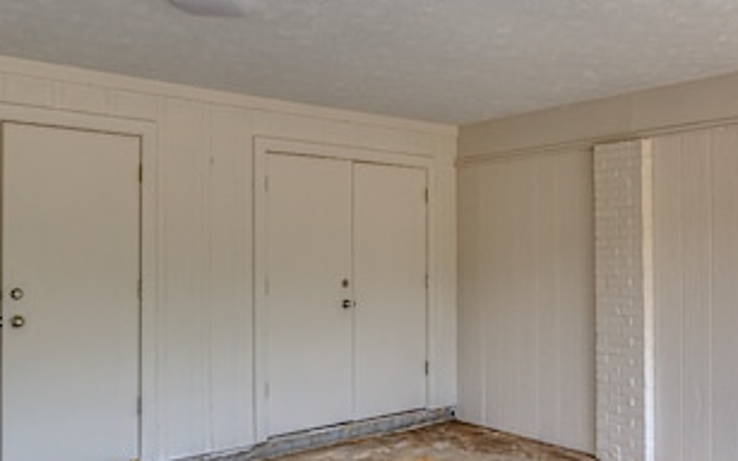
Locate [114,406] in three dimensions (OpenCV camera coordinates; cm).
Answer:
(-158, 111, 456)

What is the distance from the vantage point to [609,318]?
15.8 feet

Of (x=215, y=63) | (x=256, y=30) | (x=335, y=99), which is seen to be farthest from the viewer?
(x=335, y=99)

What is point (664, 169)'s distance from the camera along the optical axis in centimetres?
460

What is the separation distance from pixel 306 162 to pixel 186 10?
86.5 inches

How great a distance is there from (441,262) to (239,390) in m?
2.10

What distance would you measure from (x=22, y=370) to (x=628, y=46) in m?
3.84

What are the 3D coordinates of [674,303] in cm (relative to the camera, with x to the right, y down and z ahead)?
(199, 48, 449)

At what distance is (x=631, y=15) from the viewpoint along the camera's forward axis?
3270 mm

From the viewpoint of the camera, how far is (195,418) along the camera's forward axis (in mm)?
4858

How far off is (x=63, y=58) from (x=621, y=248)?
3.64 meters

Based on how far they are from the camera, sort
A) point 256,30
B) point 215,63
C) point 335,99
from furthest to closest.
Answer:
point 335,99, point 215,63, point 256,30

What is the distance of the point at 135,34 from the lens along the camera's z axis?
374 centimetres

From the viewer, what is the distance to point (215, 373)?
4961 mm

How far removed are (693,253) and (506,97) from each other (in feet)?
5.42

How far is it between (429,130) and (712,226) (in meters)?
2.55

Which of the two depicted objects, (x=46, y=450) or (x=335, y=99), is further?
(x=335, y=99)

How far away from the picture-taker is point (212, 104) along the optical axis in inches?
197

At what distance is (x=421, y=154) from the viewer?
608 cm

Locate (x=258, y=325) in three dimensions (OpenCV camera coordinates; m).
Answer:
(-0.77, 0.69, 5.17)

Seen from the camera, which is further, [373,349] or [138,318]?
[373,349]

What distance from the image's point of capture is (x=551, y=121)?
17.6ft
